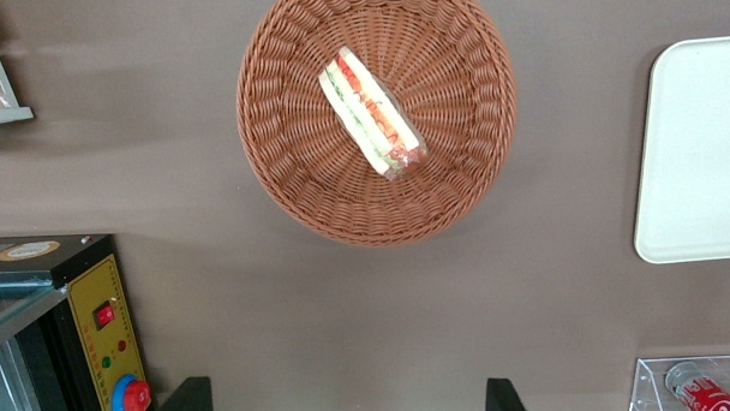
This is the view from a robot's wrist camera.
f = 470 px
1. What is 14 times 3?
It's 42
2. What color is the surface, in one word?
Grey
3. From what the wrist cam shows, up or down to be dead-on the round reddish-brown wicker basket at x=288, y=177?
Up, in the image.
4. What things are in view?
Basket, wrapped sandwich, pale tray, red can, machine with buttons
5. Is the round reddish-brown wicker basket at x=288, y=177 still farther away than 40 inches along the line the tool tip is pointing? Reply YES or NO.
NO
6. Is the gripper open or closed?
The gripper is open.
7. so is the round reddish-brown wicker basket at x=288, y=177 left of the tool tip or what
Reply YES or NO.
YES
